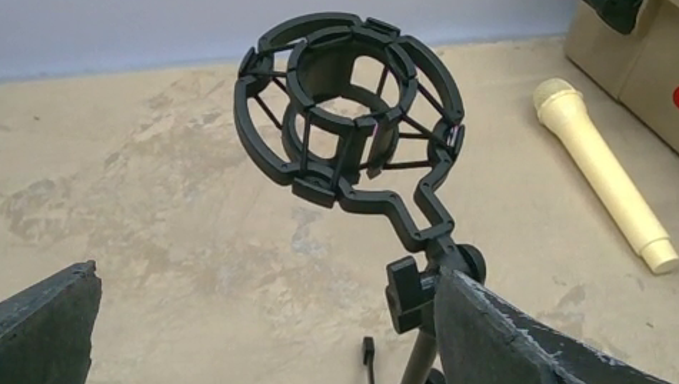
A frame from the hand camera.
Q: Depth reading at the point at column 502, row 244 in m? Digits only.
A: 0.570
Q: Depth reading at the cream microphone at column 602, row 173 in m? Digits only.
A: 0.602
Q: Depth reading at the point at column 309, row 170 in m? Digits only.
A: 0.226
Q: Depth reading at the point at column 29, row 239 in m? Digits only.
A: 0.533
